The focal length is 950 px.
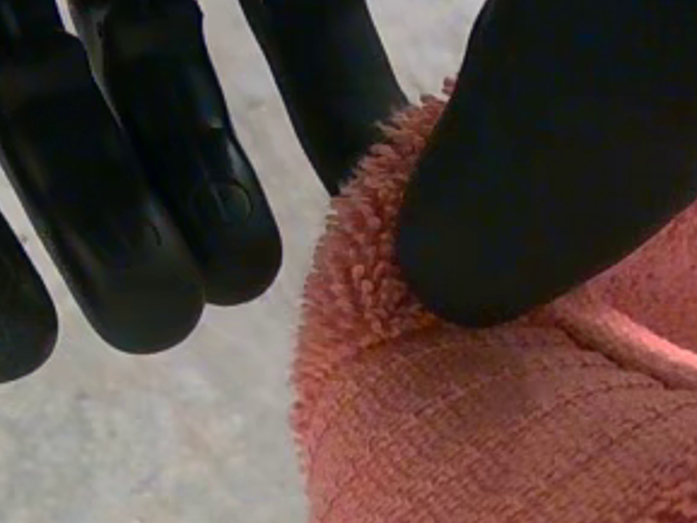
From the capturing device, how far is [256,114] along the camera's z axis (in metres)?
0.665

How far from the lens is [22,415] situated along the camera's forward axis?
1.895ft

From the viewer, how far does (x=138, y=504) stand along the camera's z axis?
594 mm

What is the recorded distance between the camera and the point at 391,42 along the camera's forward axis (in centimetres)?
70.9

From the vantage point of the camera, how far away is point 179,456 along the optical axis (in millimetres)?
608

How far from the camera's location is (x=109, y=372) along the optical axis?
60.1 cm

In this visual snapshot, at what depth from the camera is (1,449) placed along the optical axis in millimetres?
569

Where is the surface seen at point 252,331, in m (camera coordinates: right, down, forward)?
(-0.066, 0.048, 0.639)

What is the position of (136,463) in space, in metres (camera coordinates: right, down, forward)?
(-0.138, 0.132, 0.597)

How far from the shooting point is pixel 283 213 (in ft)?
2.169

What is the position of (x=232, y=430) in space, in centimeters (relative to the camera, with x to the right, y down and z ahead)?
(-7.8, 11.3, 62.4)

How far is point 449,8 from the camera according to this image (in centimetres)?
73.1
